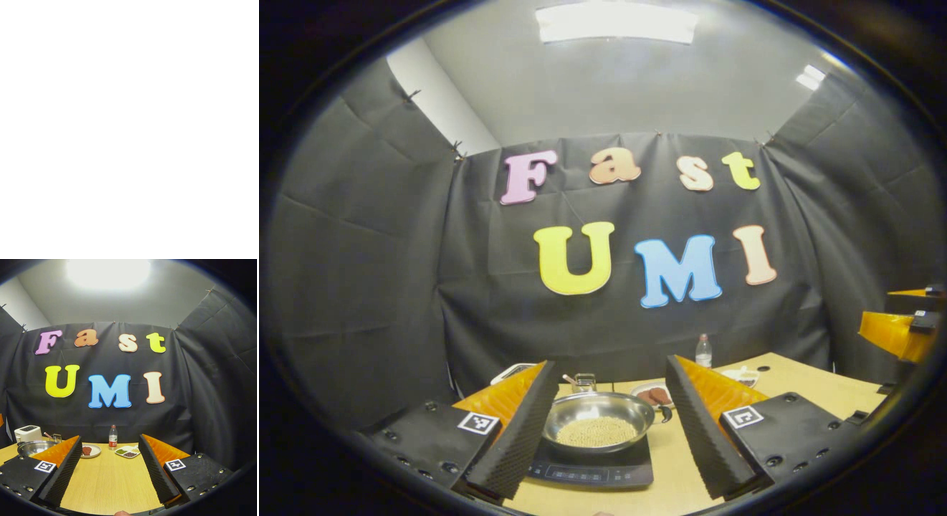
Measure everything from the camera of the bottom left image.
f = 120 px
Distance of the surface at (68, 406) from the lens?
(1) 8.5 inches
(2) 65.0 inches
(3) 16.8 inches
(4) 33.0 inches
4
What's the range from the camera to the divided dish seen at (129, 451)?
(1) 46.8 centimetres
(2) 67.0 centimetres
2
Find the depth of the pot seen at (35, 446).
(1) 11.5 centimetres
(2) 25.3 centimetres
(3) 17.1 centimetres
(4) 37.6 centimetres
4
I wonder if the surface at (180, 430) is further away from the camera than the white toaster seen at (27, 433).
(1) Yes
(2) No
1
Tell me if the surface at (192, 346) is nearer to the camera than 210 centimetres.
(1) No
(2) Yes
2
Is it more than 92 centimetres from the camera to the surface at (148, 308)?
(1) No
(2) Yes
2
